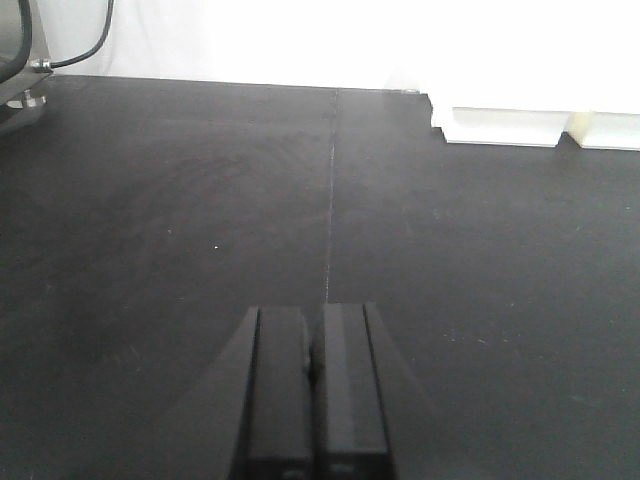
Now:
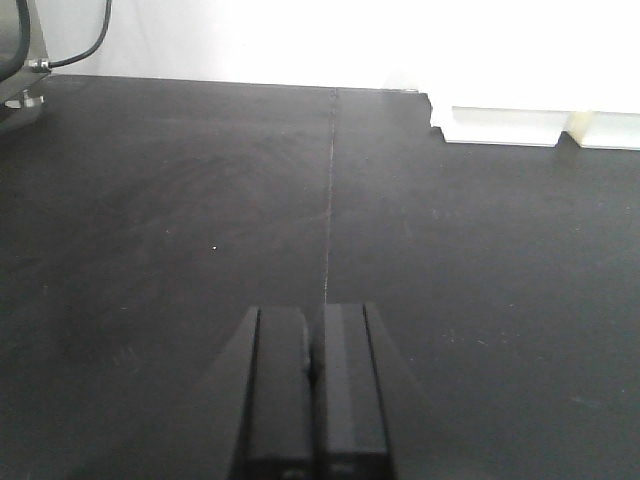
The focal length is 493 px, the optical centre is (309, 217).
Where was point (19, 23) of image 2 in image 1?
[21, 23]
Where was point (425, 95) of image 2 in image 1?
[426, 96]
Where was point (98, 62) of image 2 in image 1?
[100, 62]
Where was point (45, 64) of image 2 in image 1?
[47, 64]
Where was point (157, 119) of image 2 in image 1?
[159, 119]
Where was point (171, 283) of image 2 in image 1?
[173, 282]
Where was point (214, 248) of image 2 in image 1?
[216, 248]
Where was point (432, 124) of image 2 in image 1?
[433, 124]
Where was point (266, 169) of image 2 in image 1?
[267, 169]
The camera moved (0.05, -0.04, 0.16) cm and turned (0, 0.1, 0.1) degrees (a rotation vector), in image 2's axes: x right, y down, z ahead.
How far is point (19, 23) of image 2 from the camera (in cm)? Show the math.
Match in image 1: (21, 23)
Lens distortion: small
Without the rotation = (21, 23) rotated by (0, -0.1, -0.1) degrees = (20, 23)
Disparity in x = 20 - 19 = 1 px, too small to triangulate
Estimated depth ≈ 60.6 cm
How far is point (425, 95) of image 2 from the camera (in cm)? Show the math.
Match in image 1: (426, 96)
Lens distortion: small
Without the rotation = (426, 96) rotated by (0, -0.1, -0.1) degrees = (425, 96)
Disparity in y = 96 - 95 = 1 px, too small to triangulate
Estimated depth ≈ 74.8 cm
